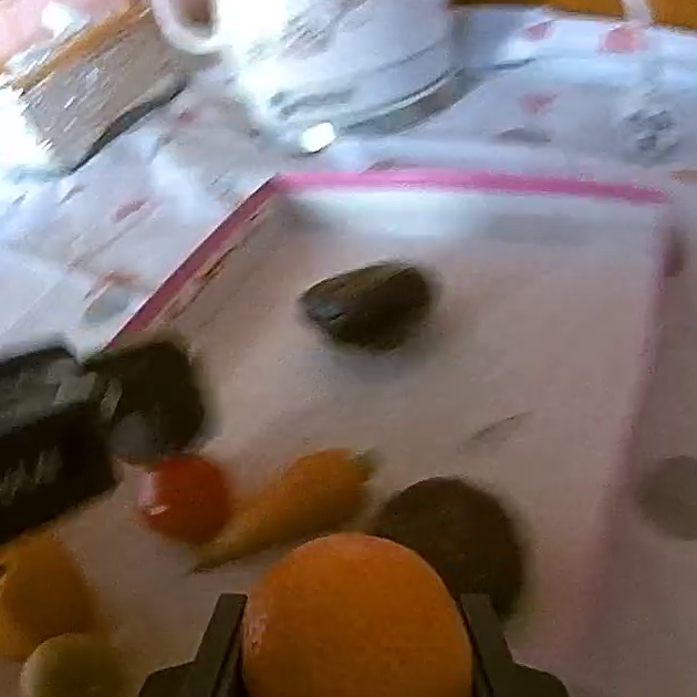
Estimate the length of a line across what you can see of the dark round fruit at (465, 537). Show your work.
Physical size ≈ 3.9 cm
Opposite edges: (400, 491), (525, 580)
Size in pixels = sqrt((525 - 400)^2 + (580 - 491)^2) = 153 px
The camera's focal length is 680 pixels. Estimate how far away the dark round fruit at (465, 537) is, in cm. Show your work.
Depth = focal length * physical size / size in pixels = 680 * 3.9 / 153 = 17.3 cm
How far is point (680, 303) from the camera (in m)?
0.225
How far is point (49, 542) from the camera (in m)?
0.188
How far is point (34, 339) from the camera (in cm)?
33.2
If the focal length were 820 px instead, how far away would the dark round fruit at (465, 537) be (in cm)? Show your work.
Depth = focal length * physical size / size in pixels = 820 * 3.9 / 153 = 20.9 cm
